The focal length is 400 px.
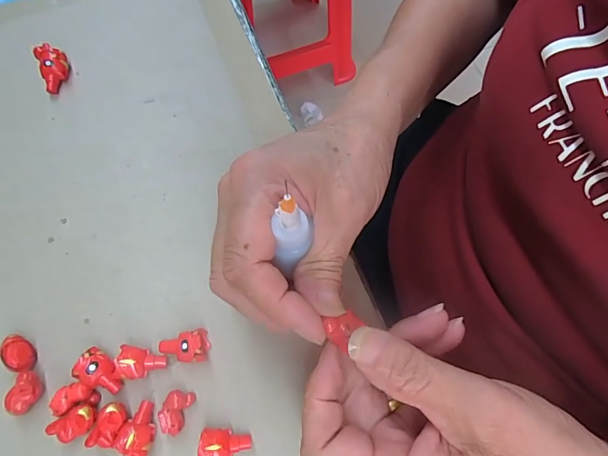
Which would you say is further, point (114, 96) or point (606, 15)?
point (114, 96)

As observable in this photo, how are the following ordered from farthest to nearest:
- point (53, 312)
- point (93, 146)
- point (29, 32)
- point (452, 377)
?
point (29, 32), point (93, 146), point (53, 312), point (452, 377)

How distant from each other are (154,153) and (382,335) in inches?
7.36

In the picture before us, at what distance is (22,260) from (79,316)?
0.164ft

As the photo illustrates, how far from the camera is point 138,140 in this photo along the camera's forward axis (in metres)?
0.27

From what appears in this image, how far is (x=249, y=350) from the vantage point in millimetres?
224

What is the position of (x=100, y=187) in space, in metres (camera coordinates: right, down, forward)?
(-0.127, -0.025, 0.253)

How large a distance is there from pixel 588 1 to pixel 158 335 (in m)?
0.26

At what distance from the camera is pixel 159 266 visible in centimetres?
23.4

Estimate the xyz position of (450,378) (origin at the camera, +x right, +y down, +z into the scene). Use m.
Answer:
(0.056, 0.058, 0.155)

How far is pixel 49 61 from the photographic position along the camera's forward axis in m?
0.27

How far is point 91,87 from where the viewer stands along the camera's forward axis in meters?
0.28

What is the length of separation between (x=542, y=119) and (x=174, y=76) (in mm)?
233

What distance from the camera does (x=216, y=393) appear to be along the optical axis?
0.706 feet

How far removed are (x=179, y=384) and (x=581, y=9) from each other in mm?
261

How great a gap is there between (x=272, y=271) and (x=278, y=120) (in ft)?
0.49

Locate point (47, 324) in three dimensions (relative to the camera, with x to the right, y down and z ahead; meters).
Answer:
(-0.143, 0.054, 0.225)

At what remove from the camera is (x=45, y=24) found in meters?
0.30

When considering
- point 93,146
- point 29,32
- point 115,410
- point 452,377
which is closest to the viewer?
point 452,377

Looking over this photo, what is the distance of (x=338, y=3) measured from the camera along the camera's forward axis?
973mm

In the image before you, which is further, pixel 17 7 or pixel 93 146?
pixel 17 7

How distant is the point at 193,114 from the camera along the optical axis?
0.900 ft

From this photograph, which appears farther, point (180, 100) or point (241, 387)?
point (180, 100)
